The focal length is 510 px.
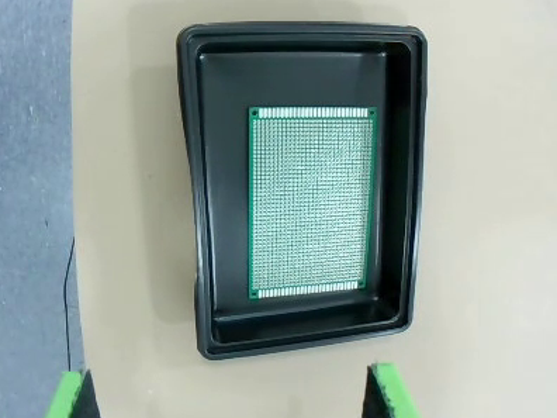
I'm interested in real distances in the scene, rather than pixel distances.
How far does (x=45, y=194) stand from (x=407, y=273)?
96.2 cm

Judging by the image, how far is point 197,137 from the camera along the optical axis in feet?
0.83

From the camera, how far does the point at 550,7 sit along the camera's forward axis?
327 millimetres

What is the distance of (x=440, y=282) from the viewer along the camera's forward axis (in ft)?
1.17

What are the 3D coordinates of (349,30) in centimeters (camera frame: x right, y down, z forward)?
(3.9, -9.4, 25.6)

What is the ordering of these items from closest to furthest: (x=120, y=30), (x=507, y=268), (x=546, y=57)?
(x=120, y=30) < (x=546, y=57) < (x=507, y=268)

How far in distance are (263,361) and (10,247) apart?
0.95m

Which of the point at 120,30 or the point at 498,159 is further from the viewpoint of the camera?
the point at 498,159

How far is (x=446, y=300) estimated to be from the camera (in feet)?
1.19

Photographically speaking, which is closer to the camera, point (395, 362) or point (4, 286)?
point (395, 362)

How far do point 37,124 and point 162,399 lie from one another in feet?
2.89

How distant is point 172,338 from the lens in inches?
12.30

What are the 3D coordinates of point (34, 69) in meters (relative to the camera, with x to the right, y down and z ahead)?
(-0.520, -0.305, 0.979)

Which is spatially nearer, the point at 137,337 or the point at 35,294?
the point at 137,337

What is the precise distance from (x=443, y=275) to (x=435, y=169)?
0.08 metres

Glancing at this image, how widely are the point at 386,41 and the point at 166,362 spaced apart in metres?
0.24

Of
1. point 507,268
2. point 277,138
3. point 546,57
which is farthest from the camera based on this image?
point 507,268

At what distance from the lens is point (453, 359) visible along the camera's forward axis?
0.38 m

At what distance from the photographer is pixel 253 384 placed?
338 millimetres

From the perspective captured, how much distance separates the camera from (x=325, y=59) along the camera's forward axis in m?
0.29

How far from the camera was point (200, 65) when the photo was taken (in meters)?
0.26

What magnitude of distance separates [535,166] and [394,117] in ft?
0.46

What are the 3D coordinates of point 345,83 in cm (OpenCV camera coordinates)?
(4.0, -7.4, 29.3)
